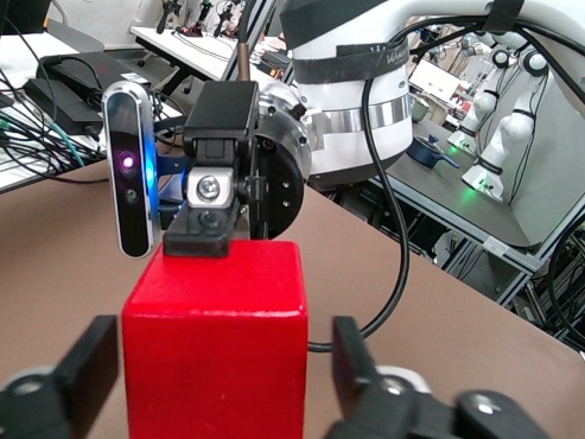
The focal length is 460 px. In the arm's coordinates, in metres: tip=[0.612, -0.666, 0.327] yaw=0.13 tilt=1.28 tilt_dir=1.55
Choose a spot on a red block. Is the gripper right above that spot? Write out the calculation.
Red block: pixel (215, 329)
Spot straight below the gripper: (225, 333)
Error right in the picture ≈ -0.011 m
Error up in the picture ≈ -0.021 m
Picture right, in the arm's axes = (cos(yaw), sin(yaw)) = (cos(0.13), sin(0.13)) = (0.992, 0.130)
Picture up, in the arm's axes = (-sin(yaw), cos(yaw)) = (-0.130, 0.992)
Move = error right × picture right + error up × picture up = -0.011 × (0.992, 0.130) + (-0.021) × (-0.130, 0.992) = (-0.008, -0.022) m
Goal = tip + move = (0.612, -0.666) + (-0.008, -0.022) = (0.604, -0.688) m
Length of the move = √((-0.008)² + (-0.022)²) = 0.023 m
Lined up (within 0.02 m)? 0.023 ≥ 0.02, so no
